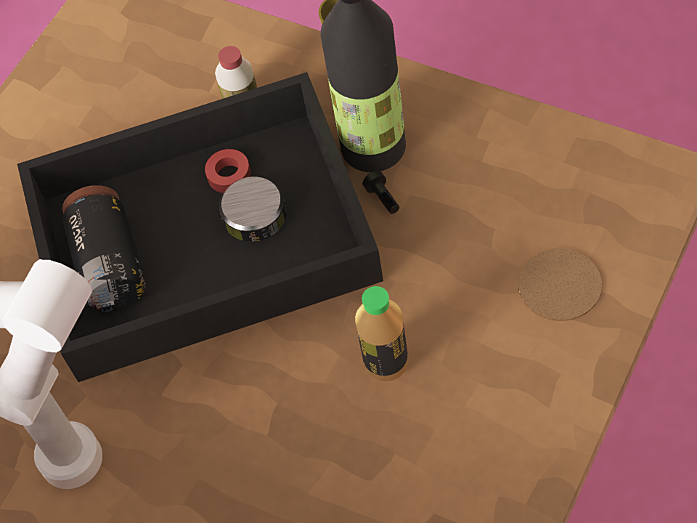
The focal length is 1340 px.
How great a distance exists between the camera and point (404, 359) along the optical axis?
160.2 cm

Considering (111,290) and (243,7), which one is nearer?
(111,290)

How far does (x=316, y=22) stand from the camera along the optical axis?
3076mm

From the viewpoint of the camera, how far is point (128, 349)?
1.634 m

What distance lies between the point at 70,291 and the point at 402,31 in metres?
1.958

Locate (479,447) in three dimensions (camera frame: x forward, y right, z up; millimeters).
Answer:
(1561, 153, -216)

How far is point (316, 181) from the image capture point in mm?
1780

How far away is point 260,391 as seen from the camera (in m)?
1.628

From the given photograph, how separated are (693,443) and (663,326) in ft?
0.807

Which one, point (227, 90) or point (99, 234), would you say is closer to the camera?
point (99, 234)

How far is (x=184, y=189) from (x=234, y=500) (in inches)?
17.80

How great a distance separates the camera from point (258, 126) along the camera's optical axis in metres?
1.825

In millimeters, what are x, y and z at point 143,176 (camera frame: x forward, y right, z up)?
(1813, -277, 115)

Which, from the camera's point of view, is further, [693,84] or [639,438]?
[693,84]

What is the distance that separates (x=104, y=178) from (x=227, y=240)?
20.4 centimetres

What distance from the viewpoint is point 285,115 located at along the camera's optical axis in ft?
5.981

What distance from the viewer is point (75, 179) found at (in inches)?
70.64
